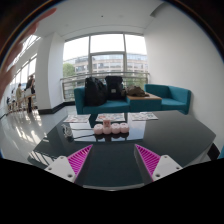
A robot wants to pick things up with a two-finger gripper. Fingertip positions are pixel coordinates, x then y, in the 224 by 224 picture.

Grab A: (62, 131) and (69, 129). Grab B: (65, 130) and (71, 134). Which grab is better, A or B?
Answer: A

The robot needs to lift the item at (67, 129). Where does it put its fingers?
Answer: [[62, 133], [74, 130]]

